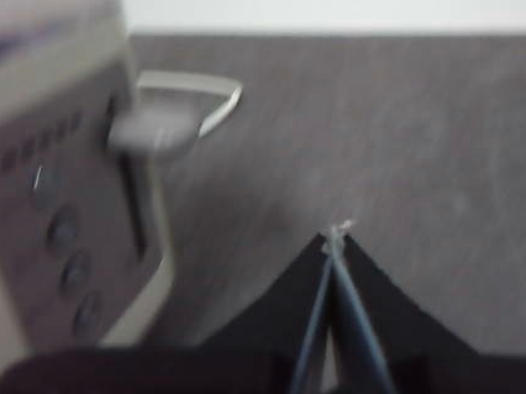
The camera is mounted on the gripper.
To aim the arm at the toaster, jog it 9.9 cm left and 3.9 cm down.
To reach the grey button near [64, 225], the hand has to go left.
The approach-axis offset between the TCP and the toaster is 5.1 cm.
Along the gripper's pointing direction, the grey button near [64, 225] lies ahead of the fingertips by 5.7 cm.
